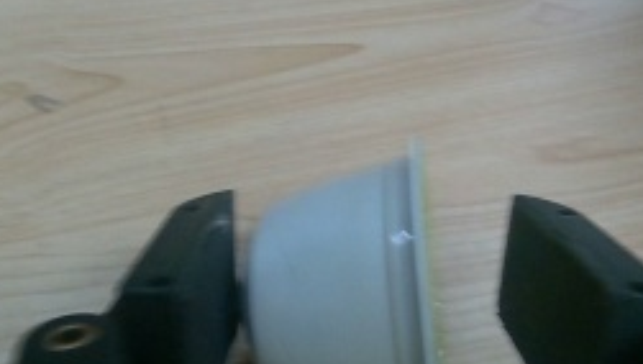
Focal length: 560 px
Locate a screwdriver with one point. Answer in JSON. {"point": null}
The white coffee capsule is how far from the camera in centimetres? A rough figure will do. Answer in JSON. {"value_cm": 8}
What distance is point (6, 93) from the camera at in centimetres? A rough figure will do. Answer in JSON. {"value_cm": 16}
